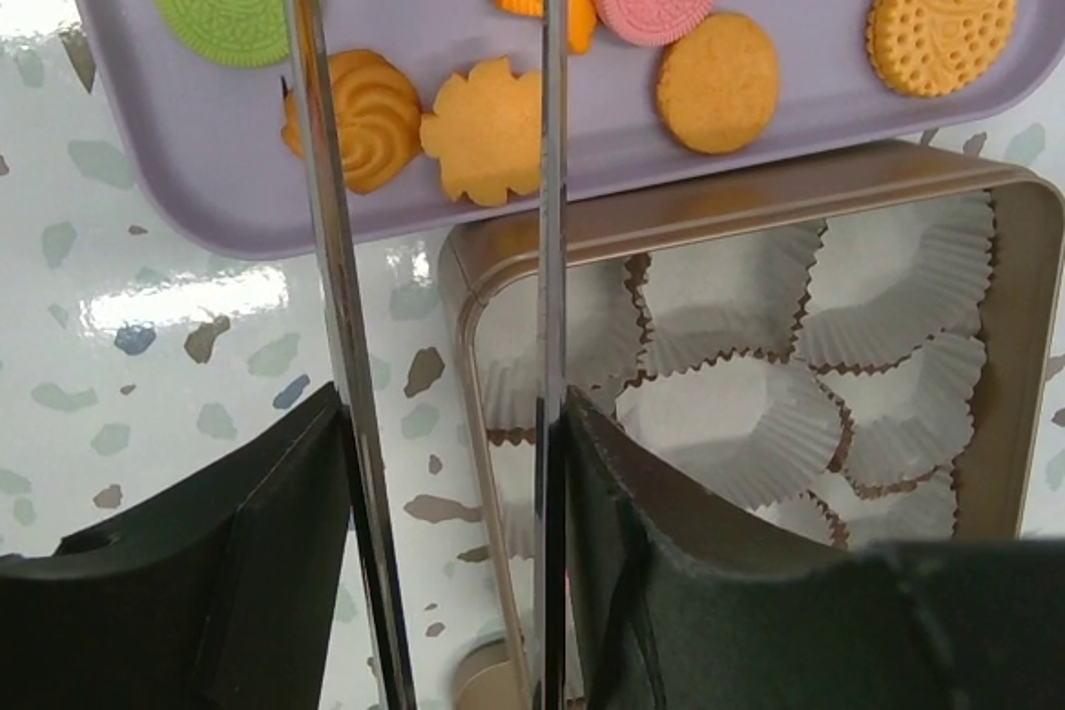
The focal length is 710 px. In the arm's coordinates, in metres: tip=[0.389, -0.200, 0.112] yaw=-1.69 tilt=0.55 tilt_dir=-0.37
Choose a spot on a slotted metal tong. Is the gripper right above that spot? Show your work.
Slotted metal tong: at (369, 501)
Spot straight below the gripper: (420, 265)
Gap right in the picture: about -0.018 m
Gap up in the picture: about -0.011 m
Picture right, in the arm's axes = (cos(yaw), sin(yaw)) = (cos(-1.69), sin(-1.69)) = (-0.119, -0.993)
Picture up, in the arm's axes = (-sin(yaw), cos(yaw)) = (0.993, -0.119)
Move = gap right * picture right + gap up * picture up = -0.018 * (-0.119, -0.993) + (-0.011) * (0.993, -0.119) = (-0.009, 0.019) m
Goal = tip + move = (0.389, -0.200) + (-0.009, 0.019) = (0.380, -0.181) m
Distance to move = sqrt((-0.009)^2 + 0.019^2) = 0.021 m
Lined up (within 0.02 m)? 0.021 >= 0.02, so no
